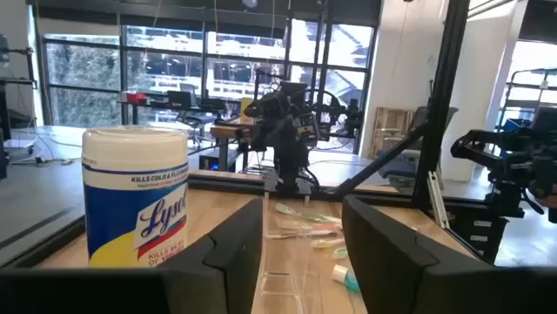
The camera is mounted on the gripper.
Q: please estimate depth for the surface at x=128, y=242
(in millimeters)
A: 292 mm.
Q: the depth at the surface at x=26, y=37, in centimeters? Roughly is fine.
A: 425 cm.
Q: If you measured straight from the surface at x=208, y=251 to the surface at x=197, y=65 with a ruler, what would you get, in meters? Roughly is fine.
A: 4.87 m.
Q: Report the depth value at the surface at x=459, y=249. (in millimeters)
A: 562 mm.
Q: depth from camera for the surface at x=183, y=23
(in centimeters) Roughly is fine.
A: 439 cm.
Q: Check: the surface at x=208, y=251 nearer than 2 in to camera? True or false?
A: False.
